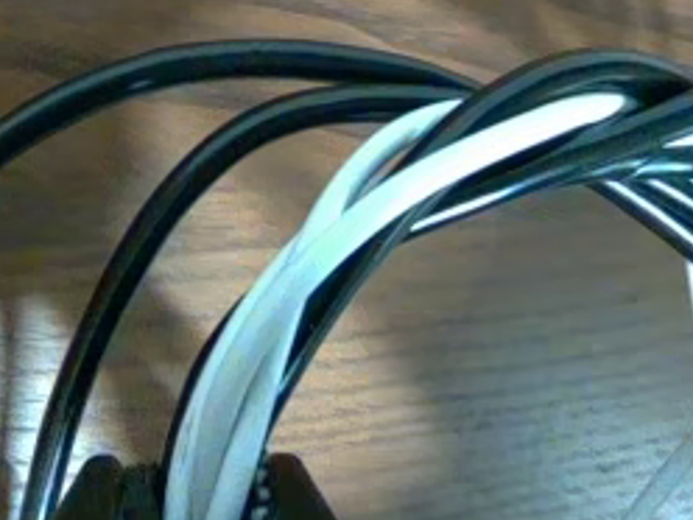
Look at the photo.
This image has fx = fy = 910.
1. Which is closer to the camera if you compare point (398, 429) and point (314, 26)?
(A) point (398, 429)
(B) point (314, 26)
(B)
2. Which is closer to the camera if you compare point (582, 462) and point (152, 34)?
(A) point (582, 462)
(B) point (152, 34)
(B)
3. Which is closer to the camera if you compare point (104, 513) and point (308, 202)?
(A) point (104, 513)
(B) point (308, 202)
(A)
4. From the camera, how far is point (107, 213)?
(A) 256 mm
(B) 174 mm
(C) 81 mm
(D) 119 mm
(D)
